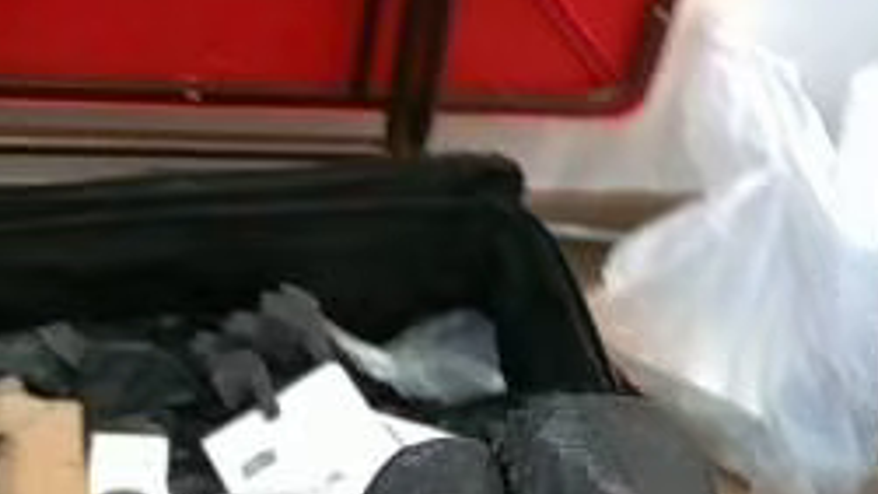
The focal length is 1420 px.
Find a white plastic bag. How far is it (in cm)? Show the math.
Position in the image: (743, 310)
Edges: (721, 459), (801, 89)
Size in pixels = √((801 − 721)² + (459 − 89)²) = 379 px
Actual size ≈ 31.8 cm
Distance from the camera = focal length × actual size / size in pixels = 1420 × 31.8 / 379 = 119.1 cm
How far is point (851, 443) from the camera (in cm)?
115.9
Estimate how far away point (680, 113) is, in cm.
134.8
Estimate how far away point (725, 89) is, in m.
1.221
